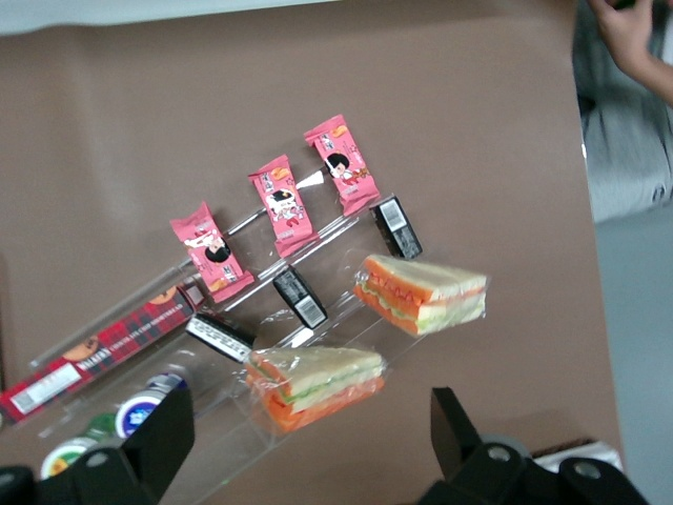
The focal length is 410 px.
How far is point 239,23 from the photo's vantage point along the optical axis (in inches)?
22.60

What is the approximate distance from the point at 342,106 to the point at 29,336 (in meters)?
0.542

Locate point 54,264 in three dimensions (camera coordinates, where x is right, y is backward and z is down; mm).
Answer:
(-395, -552, 16)

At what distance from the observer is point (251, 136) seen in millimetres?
579

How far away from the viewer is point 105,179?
55.7 cm

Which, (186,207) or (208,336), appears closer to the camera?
(208,336)

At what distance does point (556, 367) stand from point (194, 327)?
55.3 centimetres

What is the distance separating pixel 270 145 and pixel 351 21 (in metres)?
0.220

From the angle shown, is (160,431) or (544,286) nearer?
(160,431)

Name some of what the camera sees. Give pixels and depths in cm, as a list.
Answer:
- plainer orange sandwich [315,384]: 35.7 cm

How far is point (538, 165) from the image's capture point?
24.83 inches

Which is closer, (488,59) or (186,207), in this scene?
(186,207)

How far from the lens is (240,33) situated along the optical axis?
57.5 cm

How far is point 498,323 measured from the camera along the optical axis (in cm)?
62.9

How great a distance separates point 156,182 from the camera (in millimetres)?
565

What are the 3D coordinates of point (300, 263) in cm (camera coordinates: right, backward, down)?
(-5.9, -58.4, 1.5)

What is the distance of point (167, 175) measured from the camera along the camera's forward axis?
1.860 feet

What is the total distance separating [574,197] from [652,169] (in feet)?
0.984
